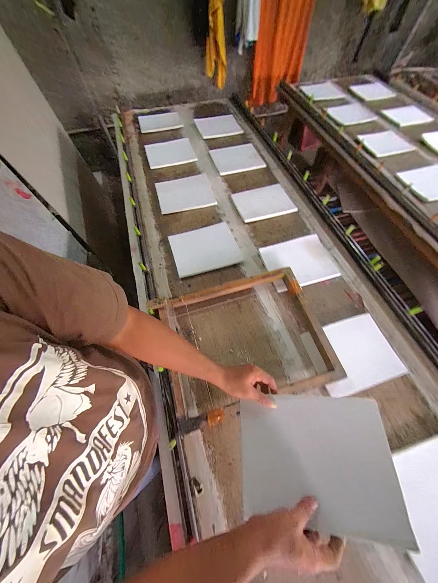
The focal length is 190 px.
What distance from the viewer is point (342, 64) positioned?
161.4 centimetres

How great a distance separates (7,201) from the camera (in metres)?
0.637

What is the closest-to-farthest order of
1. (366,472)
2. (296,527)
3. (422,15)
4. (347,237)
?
(296,527), (366,472), (347,237), (422,15)

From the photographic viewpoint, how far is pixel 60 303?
254 millimetres

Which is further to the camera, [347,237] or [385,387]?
[347,237]

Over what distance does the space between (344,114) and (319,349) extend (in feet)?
5.073

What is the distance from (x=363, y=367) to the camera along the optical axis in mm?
570

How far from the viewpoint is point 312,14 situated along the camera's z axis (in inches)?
51.64

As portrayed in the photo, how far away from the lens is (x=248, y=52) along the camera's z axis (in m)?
1.422

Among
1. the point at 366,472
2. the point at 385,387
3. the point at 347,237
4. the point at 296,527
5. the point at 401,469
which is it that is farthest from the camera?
the point at 347,237

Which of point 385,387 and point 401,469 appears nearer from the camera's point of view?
point 401,469

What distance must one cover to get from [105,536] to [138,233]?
1.020 meters

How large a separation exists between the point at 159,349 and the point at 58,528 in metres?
0.238

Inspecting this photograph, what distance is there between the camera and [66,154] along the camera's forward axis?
4.398 feet

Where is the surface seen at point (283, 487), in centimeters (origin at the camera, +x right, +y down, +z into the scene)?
(12.9, 39.2, 37.8)

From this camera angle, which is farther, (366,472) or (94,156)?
(94,156)

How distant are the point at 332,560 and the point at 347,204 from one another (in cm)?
161.1

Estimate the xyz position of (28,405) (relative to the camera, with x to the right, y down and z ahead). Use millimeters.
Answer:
(-200, 120, 199)

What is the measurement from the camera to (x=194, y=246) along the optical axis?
79.8 centimetres

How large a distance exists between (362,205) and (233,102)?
3.572 feet

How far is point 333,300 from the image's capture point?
27.37 inches

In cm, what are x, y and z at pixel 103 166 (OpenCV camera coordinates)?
(-106.9, -115.9, 176.3)

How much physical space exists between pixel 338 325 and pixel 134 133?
4.822ft
